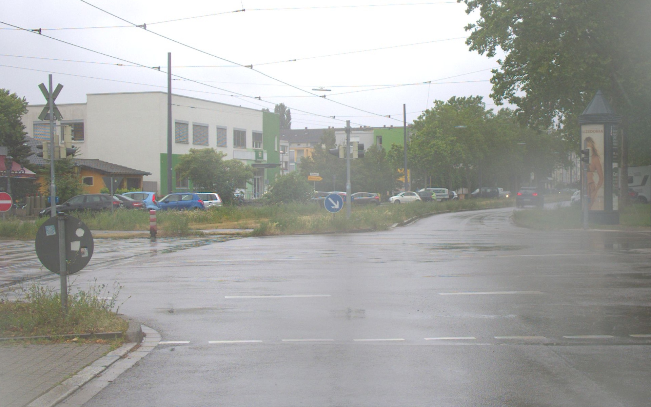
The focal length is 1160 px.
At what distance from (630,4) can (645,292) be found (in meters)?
35.0

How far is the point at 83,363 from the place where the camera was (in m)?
9.63

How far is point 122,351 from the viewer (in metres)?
10.5

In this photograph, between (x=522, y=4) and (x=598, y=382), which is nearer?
(x=598, y=382)

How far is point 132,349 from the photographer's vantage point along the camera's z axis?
417 inches

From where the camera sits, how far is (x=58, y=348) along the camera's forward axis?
10503 mm

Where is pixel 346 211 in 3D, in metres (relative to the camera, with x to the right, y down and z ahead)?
(0.72, 0.39, 36.13)

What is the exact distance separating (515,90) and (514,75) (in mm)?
789

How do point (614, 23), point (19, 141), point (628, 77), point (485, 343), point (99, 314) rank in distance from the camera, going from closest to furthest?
1. point (485, 343)
2. point (99, 314)
3. point (614, 23)
4. point (628, 77)
5. point (19, 141)

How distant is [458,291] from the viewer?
16215mm

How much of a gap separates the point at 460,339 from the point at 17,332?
4.25 meters

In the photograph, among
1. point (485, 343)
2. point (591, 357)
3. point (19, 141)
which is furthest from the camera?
point (19, 141)

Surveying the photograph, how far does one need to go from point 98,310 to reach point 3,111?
200 ft

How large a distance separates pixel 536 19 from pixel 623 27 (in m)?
3.64

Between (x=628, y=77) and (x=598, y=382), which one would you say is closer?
(x=598, y=382)

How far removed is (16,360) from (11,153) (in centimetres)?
6028

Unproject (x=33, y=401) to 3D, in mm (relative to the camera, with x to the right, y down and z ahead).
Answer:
(-1984, 1372, 7948)

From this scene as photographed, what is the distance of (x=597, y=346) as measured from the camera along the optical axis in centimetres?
1103

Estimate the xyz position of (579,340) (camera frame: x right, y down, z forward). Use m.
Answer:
(2.51, 1.37, 11.39)

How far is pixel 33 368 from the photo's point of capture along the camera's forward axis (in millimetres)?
9365

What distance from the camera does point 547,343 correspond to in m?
11.4

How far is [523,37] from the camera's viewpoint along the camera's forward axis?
1980 inches
